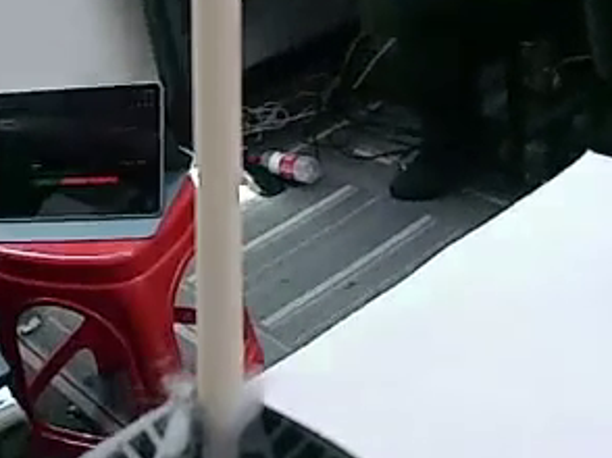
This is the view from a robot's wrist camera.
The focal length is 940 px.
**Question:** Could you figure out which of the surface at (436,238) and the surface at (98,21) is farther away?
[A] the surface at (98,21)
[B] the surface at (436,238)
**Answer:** A

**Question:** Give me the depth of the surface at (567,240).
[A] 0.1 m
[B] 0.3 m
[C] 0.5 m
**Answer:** C

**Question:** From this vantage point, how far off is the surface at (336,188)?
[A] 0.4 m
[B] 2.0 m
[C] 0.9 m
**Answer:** B

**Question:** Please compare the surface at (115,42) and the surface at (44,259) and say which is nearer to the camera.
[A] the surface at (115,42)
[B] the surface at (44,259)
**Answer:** B

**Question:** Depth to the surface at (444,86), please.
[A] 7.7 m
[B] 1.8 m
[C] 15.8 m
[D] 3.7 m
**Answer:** B

